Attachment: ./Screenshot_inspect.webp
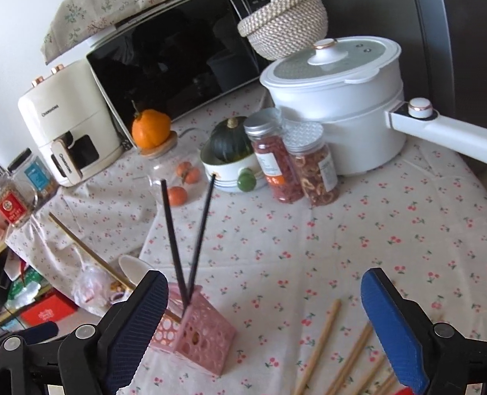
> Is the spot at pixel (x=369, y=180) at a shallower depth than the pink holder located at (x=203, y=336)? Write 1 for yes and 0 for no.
0
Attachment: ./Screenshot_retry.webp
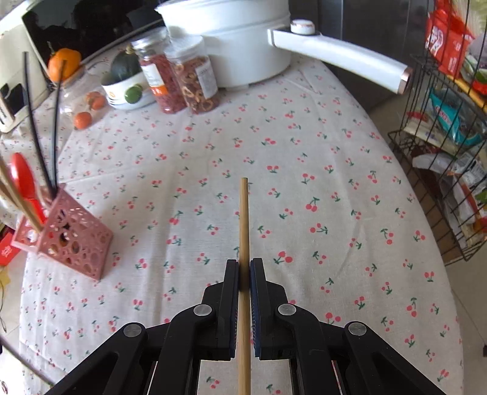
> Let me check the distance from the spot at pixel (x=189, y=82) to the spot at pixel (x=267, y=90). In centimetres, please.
13.6
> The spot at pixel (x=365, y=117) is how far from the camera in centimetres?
29.4
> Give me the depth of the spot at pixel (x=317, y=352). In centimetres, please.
5.4
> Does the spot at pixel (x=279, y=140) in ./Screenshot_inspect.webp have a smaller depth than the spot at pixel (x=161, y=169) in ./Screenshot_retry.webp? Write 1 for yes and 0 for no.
0
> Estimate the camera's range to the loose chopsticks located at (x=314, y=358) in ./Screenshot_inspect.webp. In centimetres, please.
26.5
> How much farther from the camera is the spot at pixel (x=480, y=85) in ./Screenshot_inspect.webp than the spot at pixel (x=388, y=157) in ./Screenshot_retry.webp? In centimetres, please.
21.5
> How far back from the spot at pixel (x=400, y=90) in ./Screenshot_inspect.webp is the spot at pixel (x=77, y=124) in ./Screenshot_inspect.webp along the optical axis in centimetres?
24.1
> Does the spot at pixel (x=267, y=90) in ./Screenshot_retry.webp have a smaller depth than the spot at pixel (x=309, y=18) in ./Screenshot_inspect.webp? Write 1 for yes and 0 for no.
1
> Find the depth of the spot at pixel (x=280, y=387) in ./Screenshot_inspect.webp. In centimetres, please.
25.5
